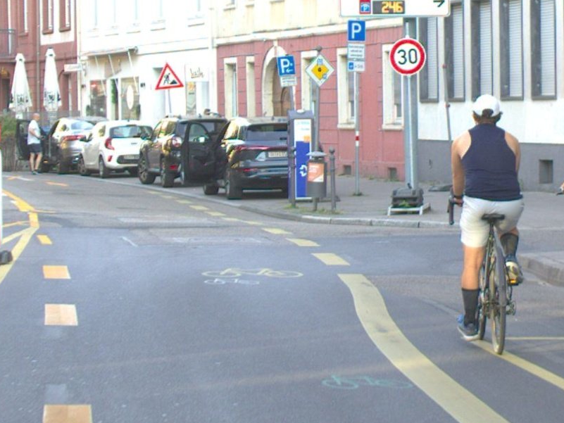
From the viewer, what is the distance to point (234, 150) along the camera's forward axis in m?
49.8

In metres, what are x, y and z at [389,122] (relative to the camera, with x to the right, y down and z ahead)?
(2.46, -2.02, 55.41)

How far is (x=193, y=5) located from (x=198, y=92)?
2697 mm

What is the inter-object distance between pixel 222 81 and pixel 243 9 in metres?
3.16

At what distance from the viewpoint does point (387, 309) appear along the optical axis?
62.7ft

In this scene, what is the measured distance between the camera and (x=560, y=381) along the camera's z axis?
555 inches

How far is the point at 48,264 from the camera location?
77.9 feet

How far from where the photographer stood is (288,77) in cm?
6372

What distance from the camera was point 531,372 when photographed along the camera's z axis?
571 inches

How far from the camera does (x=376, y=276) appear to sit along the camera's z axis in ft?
75.2

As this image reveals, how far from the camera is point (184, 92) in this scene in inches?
2978

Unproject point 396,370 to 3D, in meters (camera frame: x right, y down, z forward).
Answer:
(0.69, 0.96, 14.64)

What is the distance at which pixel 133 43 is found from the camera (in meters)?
79.2

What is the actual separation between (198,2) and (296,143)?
1046 inches

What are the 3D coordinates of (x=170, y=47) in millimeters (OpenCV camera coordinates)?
(-3499, -5127, 75648)
